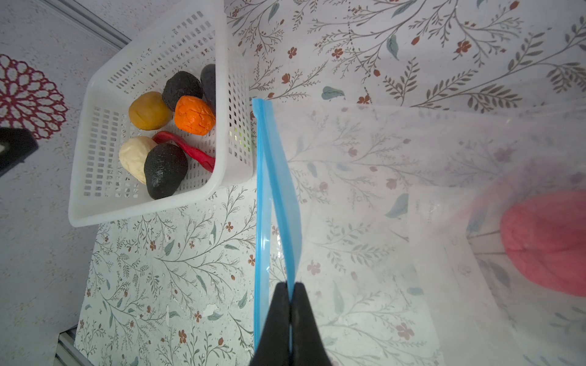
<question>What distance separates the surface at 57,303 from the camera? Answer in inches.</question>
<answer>19.4 in</answer>
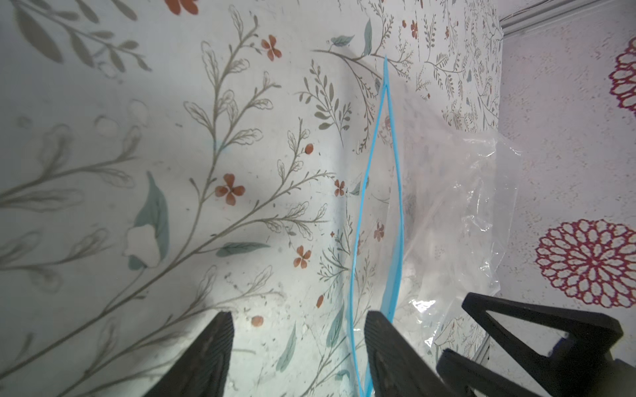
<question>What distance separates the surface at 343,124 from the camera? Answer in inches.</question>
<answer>6.4 in</answer>
